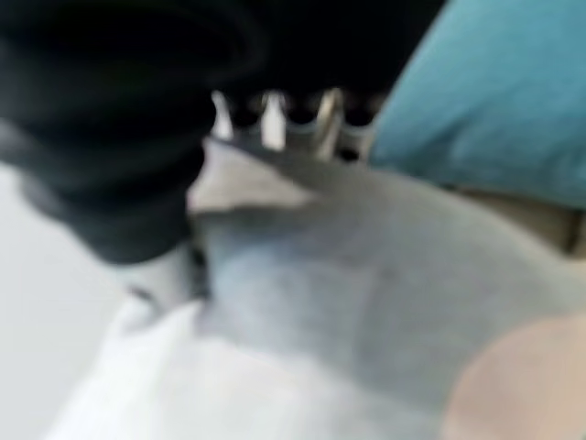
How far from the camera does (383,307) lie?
8.0 centimetres

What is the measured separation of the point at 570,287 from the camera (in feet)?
0.274

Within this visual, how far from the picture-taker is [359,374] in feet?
0.244

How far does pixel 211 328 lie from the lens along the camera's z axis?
88 millimetres

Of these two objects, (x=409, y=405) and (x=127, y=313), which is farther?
(x=127, y=313)

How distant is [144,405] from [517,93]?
0.220m

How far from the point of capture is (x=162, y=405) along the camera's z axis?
81 millimetres

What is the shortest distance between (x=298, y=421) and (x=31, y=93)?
0.273ft

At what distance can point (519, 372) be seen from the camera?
77 millimetres

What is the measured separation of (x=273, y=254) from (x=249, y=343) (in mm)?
26

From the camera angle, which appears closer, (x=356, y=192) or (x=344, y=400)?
(x=344, y=400)

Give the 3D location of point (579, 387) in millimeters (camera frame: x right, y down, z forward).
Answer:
(80, 41, 75)

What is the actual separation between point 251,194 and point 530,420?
0.098 metres

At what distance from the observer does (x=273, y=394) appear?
0.075m

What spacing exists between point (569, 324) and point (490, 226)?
1.31 inches

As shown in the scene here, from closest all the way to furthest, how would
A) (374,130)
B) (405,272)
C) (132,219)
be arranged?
(132,219) → (405,272) → (374,130)

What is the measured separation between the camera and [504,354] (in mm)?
79

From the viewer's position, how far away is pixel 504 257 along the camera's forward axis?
0.088 meters

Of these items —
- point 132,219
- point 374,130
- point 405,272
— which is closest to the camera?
point 132,219

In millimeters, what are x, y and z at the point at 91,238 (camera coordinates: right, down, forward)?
(-43, 1, 67)

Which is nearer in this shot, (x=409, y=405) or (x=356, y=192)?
(x=409, y=405)

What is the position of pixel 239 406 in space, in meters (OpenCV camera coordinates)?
(-0.010, 0.045, 0.076)

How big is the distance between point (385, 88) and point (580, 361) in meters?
0.092
